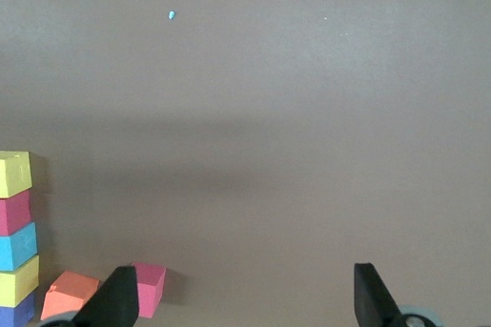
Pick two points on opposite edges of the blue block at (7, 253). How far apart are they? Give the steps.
Actual size ≈ 5.7 cm
Opposite edges: (3, 236), (11, 269)
Apparent size = √((11 - 3)² + (269 - 236)²) = 34 px
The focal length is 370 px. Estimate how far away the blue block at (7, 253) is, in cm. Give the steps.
Distance from the camera = focal length × actual size / apparent size = 370 × 5.7 / 34 = 62.0 cm
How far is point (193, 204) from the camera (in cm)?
63.6
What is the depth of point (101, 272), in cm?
65.8
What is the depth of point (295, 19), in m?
0.584
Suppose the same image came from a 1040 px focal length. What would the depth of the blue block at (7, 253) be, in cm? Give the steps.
Distance from the camera = focal length × actual size / apparent size = 1040 × 5.7 / 34 = 174.4 cm
